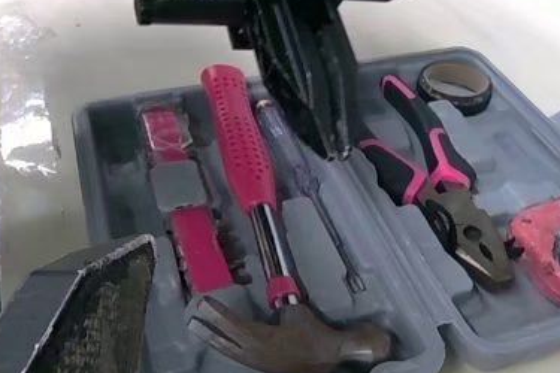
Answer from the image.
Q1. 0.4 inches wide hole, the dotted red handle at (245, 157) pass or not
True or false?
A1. False.

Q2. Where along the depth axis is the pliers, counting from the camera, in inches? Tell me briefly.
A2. Somewhere near 11.1 inches.

